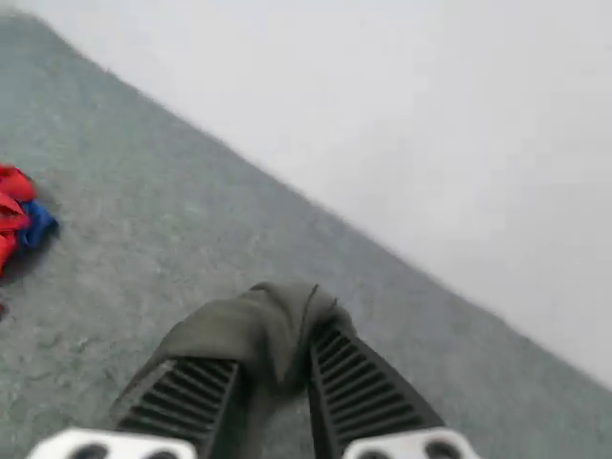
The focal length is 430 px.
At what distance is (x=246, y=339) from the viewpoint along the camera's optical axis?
0.346ft

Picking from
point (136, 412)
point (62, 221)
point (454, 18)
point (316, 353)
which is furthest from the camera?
point (62, 221)

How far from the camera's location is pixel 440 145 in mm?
425

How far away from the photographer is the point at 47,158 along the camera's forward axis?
483 mm

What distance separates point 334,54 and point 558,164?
0.743 ft

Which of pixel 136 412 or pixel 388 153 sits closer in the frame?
pixel 136 412

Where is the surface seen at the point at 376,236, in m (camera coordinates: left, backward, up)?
(-0.090, -0.522, -0.014)

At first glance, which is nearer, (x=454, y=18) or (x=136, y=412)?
(x=136, y=412)

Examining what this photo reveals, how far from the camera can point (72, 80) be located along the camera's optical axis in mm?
559

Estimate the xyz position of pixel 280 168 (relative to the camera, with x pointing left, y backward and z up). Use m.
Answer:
(0.026, -0.541, 0.071)

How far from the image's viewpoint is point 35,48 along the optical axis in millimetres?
581

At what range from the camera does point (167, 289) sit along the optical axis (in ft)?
1.378

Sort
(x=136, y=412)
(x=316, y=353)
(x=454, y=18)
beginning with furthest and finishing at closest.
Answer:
(x=454, y=18), (x=316, y=353), (x=136, y=412)

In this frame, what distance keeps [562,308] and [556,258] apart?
2.84 inches

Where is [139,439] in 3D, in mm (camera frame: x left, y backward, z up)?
(27, -72, -35)

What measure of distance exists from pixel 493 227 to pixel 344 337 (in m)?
0.397

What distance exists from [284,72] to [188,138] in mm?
162

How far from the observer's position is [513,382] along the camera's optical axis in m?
0.447

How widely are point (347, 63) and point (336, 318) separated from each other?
352mm

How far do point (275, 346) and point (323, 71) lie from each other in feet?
1.227

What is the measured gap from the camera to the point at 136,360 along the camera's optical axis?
1.224ft

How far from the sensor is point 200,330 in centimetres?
10.5

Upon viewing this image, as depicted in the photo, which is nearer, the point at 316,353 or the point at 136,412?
the point at 136,412
